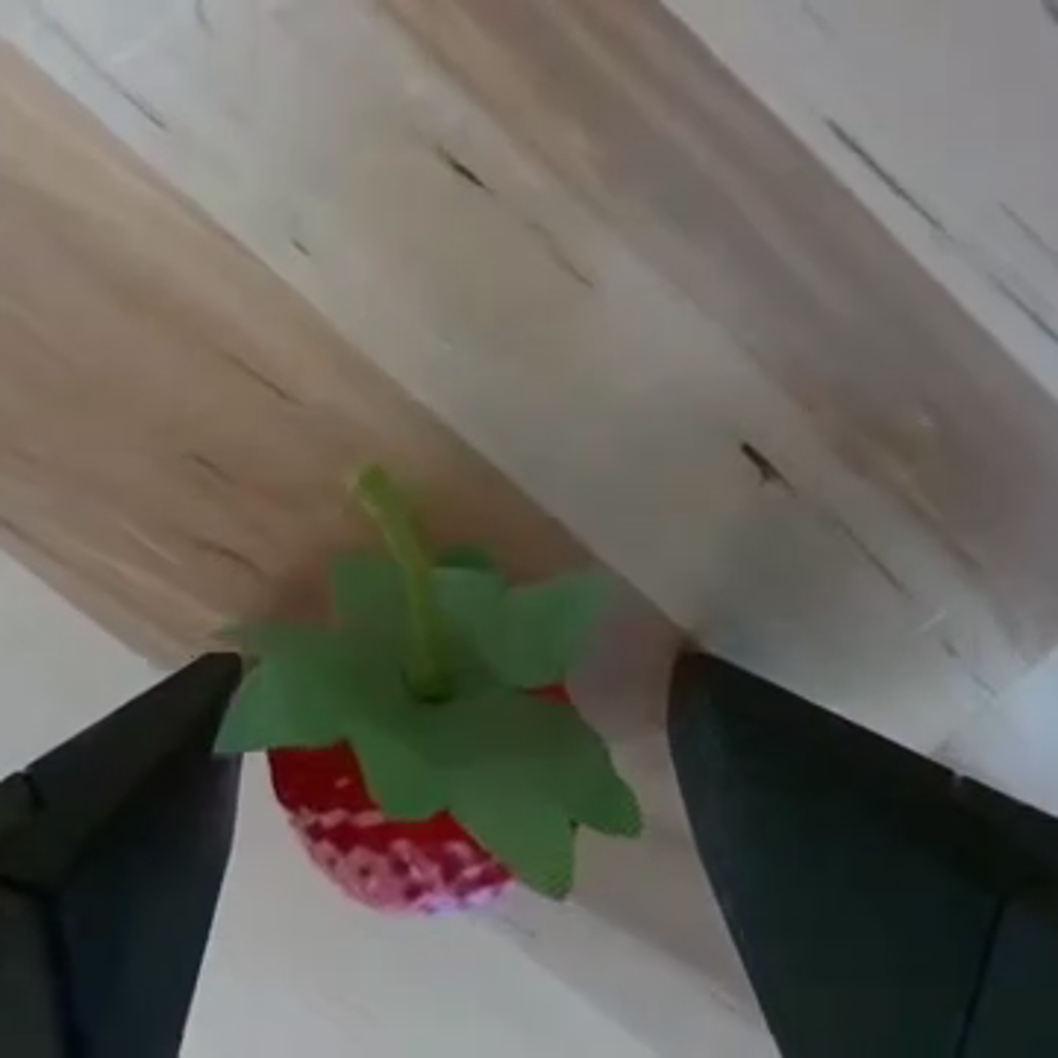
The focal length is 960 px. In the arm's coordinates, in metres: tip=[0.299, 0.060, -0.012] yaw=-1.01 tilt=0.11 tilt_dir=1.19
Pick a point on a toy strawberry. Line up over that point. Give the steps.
Toy strawberry: pixel (427, 747)
Going straight down, the gripper lands at: (477, 704)
Offset right in the image ~ -0.005 m
Offset up in the image ~ 0.005 m, after correcting for the viewing angle (in raw pixels, the point is below the landing spot)
Image right, in the arm's axes = (cos(yaw), sin(yaw)) = (cos(-1.01), sin(-1.01)) = (0.532, -0.847)
Image up, in the arm's axes = (-sin(yaw), cos(yaw)) = (0.847, 0.532)
Move = offset right * image right + offset up * image up = -0.005 * (0.532, -0.847) + 0.005 * (0.847, 0.532) = (0.002, 0.007) m
Target = tip + move = (0.299, 0.060) + (0.002, 0.007) = (0.301, 0.067) m
Distance to move = sqrt(0.002**2 + 0.007**2) = 0.007 m
Lined up before moving (within 0.02 m)? 0.007 < 0.02, so yes
